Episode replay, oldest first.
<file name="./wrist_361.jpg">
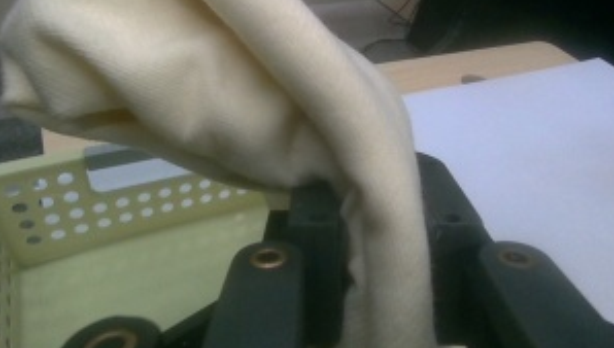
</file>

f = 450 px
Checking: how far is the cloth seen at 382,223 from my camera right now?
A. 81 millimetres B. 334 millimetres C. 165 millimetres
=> A
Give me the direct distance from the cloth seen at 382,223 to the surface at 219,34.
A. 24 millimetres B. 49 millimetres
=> B
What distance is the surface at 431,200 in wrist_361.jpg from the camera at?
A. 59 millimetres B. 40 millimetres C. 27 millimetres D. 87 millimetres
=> D
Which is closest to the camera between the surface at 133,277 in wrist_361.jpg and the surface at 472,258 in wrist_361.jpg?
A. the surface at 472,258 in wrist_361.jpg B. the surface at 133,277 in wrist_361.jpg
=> A
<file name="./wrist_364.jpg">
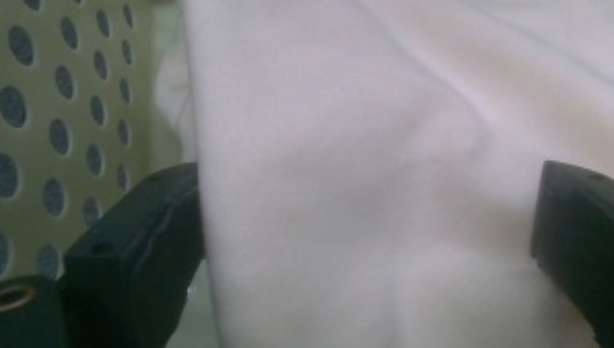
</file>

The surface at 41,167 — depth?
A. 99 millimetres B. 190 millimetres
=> A
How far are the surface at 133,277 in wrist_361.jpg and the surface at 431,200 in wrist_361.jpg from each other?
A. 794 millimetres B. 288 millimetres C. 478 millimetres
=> B
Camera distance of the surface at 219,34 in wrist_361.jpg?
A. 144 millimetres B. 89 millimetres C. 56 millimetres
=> B
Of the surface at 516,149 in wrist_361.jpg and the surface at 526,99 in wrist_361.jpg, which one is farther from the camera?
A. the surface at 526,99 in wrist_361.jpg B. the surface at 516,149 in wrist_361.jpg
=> A
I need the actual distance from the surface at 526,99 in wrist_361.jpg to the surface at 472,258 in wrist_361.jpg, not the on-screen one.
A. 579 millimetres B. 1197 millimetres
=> A
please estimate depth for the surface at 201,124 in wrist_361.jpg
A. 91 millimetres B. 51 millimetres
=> A
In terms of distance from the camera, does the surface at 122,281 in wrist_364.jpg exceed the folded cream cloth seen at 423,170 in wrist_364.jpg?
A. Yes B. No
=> B
